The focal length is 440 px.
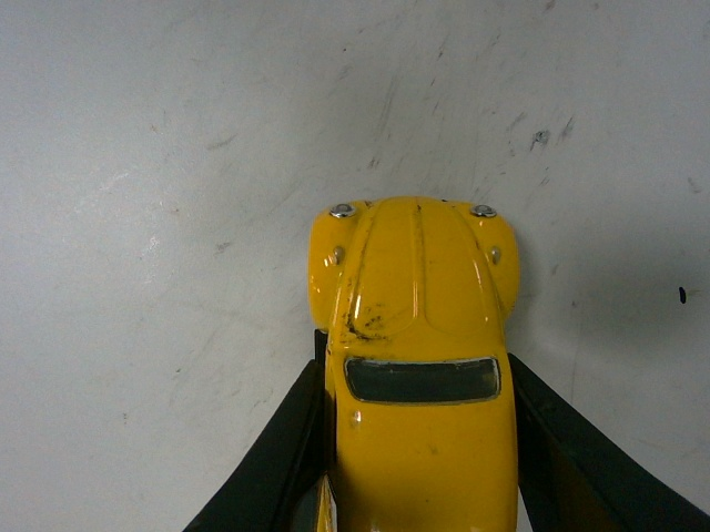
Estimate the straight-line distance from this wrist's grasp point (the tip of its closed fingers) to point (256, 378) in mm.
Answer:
36

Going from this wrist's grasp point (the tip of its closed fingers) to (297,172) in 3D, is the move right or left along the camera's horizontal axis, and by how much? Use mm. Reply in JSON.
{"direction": "left", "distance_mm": 22}

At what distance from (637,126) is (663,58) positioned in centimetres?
1.9

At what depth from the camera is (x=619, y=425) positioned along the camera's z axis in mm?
121

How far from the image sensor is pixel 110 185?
109 mm

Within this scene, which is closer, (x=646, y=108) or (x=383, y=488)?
(x=383, y=488)

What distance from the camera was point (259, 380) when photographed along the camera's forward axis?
0.372 ft

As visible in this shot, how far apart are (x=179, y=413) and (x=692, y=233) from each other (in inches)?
5.67

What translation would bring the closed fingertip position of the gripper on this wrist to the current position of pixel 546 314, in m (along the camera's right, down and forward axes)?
(0.043, -0.011, 0.017)

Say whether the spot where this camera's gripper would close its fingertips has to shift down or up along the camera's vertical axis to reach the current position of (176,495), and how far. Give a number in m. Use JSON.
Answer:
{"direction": "down", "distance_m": 0.037}

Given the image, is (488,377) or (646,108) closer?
(488,377)

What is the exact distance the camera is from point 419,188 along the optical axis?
11.2 cm

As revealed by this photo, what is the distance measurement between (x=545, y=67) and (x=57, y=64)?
0.401ft

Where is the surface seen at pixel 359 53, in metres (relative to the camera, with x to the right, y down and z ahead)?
(0.001, -0.054, 0.109)

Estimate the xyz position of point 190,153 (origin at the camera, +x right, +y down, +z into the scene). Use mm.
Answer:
(-41, -29, 109)

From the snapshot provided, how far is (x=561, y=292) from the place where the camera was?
0.385 feet

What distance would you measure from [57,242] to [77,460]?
0.056m

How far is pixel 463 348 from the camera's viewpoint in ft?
0.280

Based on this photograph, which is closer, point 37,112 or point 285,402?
point 285,402

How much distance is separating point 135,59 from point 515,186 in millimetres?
100

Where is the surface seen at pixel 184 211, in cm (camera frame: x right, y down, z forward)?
(-4.3, -1.5, 11.0)

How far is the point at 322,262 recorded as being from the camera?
0.297 ft

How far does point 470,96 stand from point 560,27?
0.030 m

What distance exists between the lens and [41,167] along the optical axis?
0.108 metres

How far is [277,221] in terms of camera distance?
0.364ft
